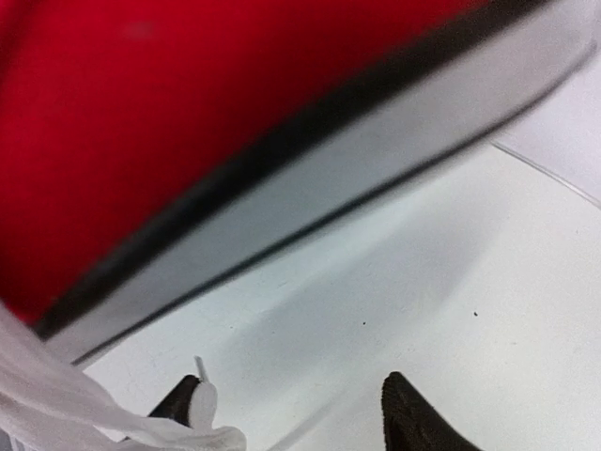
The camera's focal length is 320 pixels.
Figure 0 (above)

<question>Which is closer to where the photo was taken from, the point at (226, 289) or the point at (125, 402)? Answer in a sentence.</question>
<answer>The nearer to the camera, of the point at (226, 289) and the point at (125, 402), is the point at (125, 402).</answer>
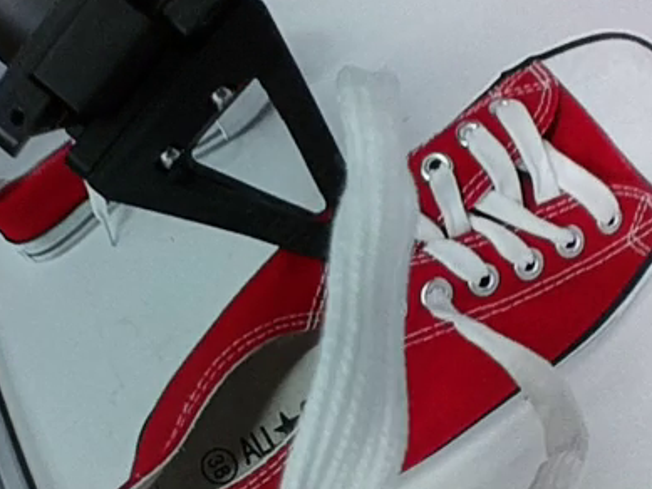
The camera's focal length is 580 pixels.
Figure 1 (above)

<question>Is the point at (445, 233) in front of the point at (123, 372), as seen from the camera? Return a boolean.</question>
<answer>true</answer>
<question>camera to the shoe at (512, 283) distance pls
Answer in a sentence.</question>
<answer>From the lens, the shoe at (512, 283) is about 172 mm away.</answer>
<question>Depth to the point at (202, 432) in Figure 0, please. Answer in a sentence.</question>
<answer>The point at (202, 432) in Figure 0 is at a depth of 82 mm.</answer>
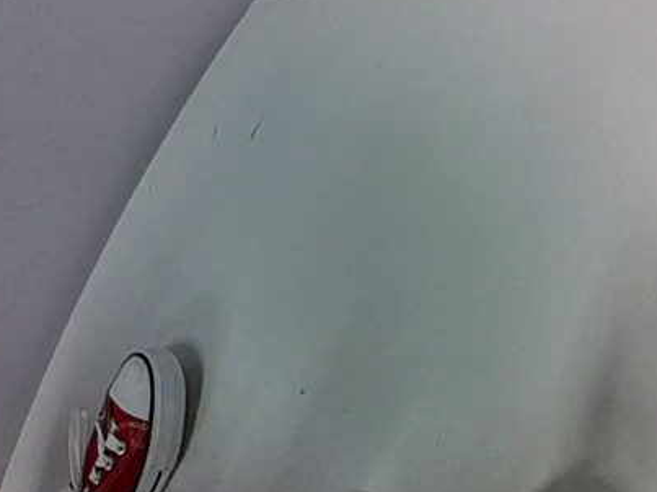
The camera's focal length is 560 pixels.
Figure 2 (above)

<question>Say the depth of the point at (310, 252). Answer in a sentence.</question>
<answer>Measured from the camera, the point at (310, 252) is 406 mm away.</answer>
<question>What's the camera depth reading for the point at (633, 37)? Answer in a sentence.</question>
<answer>The estimated depth of the point at (633, 37) from the camera is 324 mm.</answer>
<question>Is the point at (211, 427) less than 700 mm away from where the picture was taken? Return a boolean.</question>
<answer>true</answer>
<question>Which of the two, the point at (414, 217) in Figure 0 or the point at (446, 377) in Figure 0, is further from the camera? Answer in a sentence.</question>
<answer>Depth comparison of the point at (414, 217) in Figure 0 and the point at (446, 377) in Figure 0: the farther is the point at (414, 217) in Figure 0.</answer>
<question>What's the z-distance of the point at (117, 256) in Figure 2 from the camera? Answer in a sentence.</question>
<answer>The distance between the lens and the point at (117, 256) in Figure 2 is 566 mm.</answer>
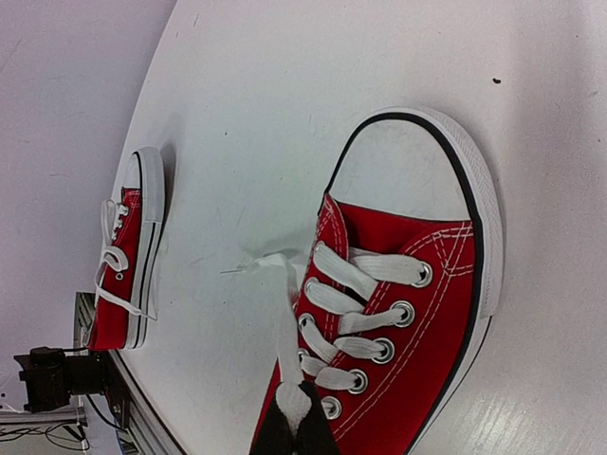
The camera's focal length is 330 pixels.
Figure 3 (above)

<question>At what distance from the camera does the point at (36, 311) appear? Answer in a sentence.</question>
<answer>The distance from the camera to the point at (36, 311) is 477 mm.</answer>
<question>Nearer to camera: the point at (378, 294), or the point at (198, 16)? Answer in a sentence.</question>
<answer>Of the point at (378, 294) and the point at (198, 16), the lower depth value goes to the point at (378, 294).</answer>
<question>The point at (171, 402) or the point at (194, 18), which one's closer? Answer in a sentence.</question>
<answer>Checking the point at (194, 18) against the point at (171, 402), the one with less depth is the point at (171, 402).</answer>
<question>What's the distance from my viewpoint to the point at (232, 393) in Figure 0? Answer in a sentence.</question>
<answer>The point at (232, 393) in Figure 0 sits 254 mm from the camera.</answer>
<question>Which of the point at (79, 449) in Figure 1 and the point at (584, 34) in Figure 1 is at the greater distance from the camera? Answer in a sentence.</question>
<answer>Comparing how far the point at (79, 449) in Figure 1 and the point at (584, 34) in Figure 1 are from the camera, the farther is the point at (584, 34) in Figure 1.</answer>
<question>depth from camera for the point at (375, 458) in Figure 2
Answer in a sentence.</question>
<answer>Looking through the camera, the point at (375, 458) in Figure 2 is about 306 mm away.</answer>
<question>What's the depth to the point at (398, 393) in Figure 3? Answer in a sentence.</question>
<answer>The camera depth at the point at (398, 393) in Figure 3 is 110 mm.</answer>
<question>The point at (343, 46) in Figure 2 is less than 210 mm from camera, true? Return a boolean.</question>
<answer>false</answer>
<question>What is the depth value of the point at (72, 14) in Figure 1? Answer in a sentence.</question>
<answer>The image puts the point at (72, 14) in Figure 1 at a depth of 109 mm.</answer>
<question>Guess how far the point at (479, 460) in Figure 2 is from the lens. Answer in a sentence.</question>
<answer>The point at (479, 460) in Figure 2 is at a depth of 272 mm.</answer>
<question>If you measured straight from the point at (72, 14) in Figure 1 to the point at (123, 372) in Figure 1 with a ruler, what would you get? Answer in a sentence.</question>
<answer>Going straight from the point at (72, 14) in Figure 1 to the point at (123, 372) in Figure 1 covers 252 mm.</answer>
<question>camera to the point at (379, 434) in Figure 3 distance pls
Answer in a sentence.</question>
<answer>The point at (379, 434) in Figure 3 sits 110 mm from the camera.</answer>
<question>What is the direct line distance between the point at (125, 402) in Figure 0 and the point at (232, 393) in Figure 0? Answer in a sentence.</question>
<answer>Measured point to point, the point at (125, 402) in Figure 0 and the point at (232, 393) in Figure 0 are 108 mm apart.</answer>
